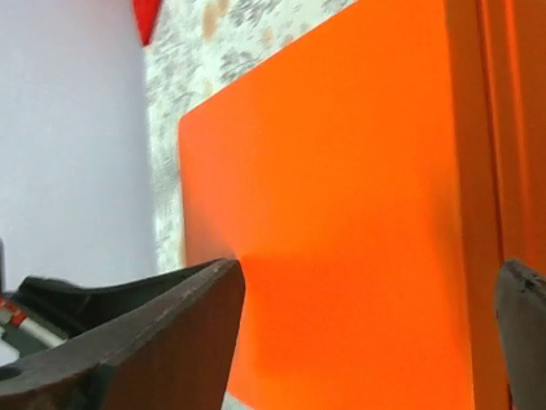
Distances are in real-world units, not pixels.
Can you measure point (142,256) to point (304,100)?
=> 58.8 cm
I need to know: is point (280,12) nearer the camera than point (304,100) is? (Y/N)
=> N
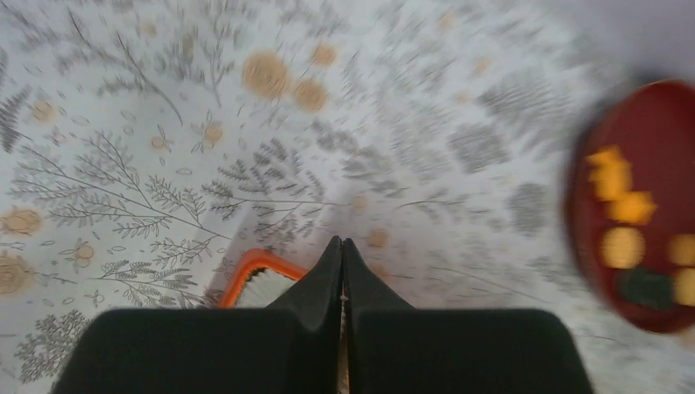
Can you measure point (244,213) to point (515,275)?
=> 28.8 cm
